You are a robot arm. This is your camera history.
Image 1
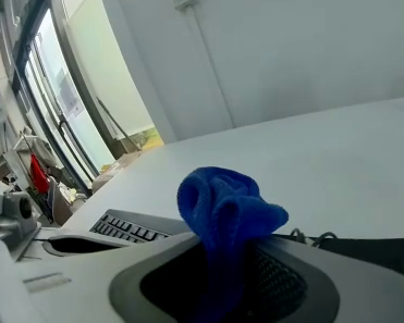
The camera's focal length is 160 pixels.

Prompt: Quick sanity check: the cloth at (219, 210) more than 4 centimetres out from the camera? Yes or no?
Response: Yes.

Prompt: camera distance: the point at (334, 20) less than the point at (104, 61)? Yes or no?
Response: Yes.

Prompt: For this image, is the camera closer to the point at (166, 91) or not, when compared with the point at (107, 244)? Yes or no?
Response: No.

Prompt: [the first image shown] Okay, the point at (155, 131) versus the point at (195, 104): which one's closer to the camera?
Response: The point at (195, 104).

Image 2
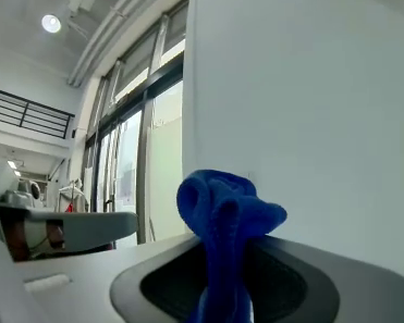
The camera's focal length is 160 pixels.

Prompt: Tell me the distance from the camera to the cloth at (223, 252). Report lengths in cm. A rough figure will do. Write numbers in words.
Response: Nine centimetres.

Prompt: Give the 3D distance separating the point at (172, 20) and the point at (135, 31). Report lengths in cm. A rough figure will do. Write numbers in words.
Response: One hundred centimetres.

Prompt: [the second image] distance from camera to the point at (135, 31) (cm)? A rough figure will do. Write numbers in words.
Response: Two hundred eighty-nine centimetres.

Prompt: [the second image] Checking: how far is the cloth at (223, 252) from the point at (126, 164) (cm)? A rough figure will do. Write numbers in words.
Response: Two hundred twenty-one centimetres.

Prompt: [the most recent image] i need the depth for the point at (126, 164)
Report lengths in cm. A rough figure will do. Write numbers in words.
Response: Two hundred seven centimetres.

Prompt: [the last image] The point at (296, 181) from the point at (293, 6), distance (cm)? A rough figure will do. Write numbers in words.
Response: One hundred one centimetres.

